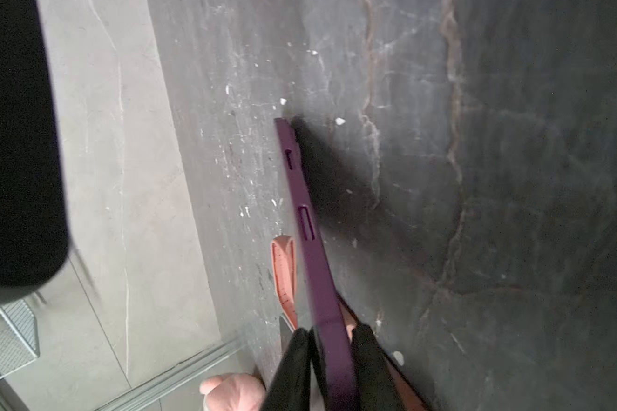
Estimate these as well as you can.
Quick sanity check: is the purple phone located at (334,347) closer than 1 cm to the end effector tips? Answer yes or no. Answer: No
